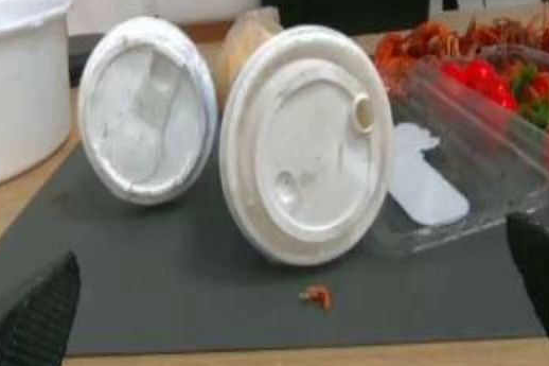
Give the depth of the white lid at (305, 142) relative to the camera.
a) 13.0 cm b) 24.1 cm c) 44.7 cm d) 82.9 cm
b) 24.1 cm
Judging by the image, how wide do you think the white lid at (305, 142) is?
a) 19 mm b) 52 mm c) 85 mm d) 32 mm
c) 85 mm
